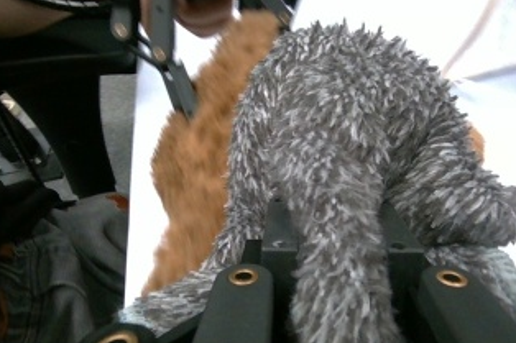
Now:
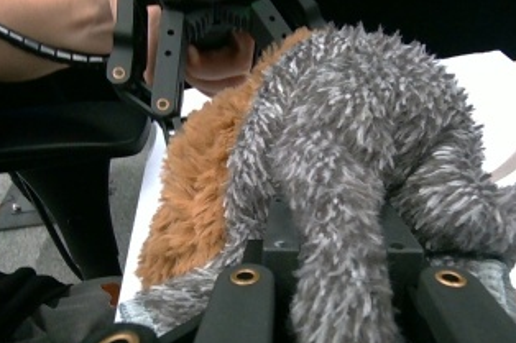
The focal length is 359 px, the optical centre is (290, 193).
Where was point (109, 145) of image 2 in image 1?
[97, 57]
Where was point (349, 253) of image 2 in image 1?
moved
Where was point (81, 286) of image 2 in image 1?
[85, 200]
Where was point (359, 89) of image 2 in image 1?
moved
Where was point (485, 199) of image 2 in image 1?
moved
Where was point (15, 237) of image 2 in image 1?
hidden
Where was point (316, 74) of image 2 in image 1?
moved
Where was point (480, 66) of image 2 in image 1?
out of view
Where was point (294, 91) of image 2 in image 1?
moved
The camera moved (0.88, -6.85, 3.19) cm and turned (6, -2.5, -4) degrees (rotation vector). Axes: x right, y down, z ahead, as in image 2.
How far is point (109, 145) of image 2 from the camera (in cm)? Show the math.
In image 1: (97, 57)
Lens distortion: small
Corrected for the turn = (97, 57) rotated by (-6, 2.5, 4) degrees = (131, 89)
Shift in y = 89 − 145 = -56 px
Pixels from centre = 89 − 193 = -104 px
Depth = (focal length × move down − pixels from centre × move ahead) ÷ shift = (359 × (-6.85) − (-104) × 3.19) ÷ (-56) = (-2459.15 − (-331.76)) ÷ (-56) = -2127.39 ÷ (-56) = 38.0 cm
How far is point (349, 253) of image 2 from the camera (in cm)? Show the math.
In image 1: it moved, so can't triangulate
Depth by eye ≈ 7.1 cm
